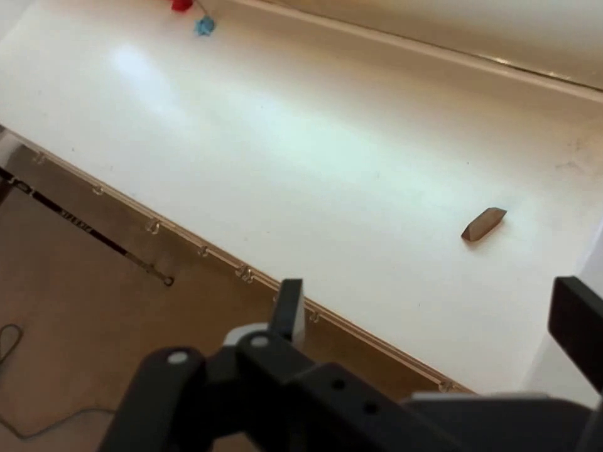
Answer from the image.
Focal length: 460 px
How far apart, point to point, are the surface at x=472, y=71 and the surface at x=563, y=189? 24.2 cm
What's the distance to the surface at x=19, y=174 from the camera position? 236.9 cm
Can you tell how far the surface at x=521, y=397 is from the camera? 9.2 cm
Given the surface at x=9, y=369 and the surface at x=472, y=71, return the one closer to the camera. the surface at x=472, y=71
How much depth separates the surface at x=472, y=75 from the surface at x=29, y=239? 150.2 cm
